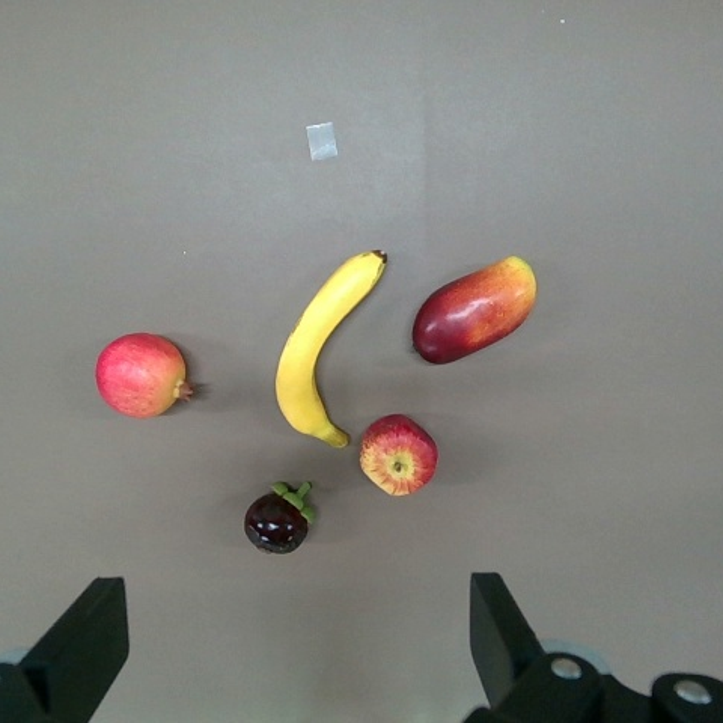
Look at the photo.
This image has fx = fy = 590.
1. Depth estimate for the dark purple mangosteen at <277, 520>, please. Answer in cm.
Roughly 54.8 cm.
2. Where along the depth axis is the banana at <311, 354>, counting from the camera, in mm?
Approximately 528 mm.
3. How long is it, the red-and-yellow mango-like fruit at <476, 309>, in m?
0.119 m.
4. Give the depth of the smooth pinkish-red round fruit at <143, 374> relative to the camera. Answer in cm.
It's about 50.5 cm away.
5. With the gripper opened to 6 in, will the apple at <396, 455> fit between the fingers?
yes
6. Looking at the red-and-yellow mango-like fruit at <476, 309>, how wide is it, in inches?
Around 2.5 in, I'd say.
